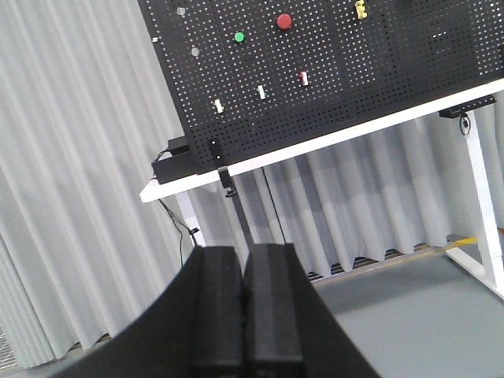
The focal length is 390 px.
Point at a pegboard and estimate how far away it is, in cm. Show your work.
Position in the image: (417, 51)
Opposite edges: (168, 85), (479, 85)
Size in pixels = 479 - 168 = 311 px
Real size ≈ 88.3 cm
Distance = focal length * real size / size in pixels = 390 * 88.3 / 311 = 110.7 cm
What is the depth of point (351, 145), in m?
1.82
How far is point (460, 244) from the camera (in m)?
1.95
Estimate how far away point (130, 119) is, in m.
1.79
